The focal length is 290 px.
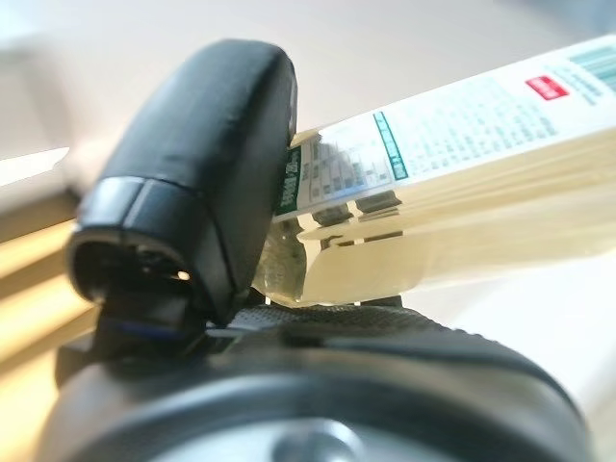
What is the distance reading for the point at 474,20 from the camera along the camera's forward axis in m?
0.193

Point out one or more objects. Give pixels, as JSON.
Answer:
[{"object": "labelled bottle", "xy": [461, 172]}]
